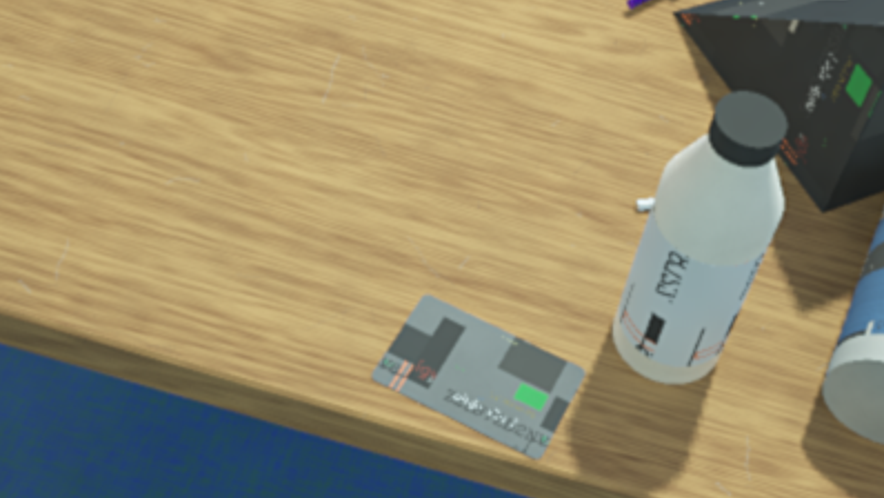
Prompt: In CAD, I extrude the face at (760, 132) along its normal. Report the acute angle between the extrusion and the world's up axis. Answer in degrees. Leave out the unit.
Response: 0

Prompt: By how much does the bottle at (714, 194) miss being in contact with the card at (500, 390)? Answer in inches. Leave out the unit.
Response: 0.8

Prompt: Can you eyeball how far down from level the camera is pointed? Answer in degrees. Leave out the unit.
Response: 53

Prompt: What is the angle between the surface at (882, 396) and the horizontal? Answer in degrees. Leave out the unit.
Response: 90

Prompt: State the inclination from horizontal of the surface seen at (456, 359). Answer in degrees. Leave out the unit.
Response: 0

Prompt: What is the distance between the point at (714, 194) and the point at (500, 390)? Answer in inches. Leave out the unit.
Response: 5.8

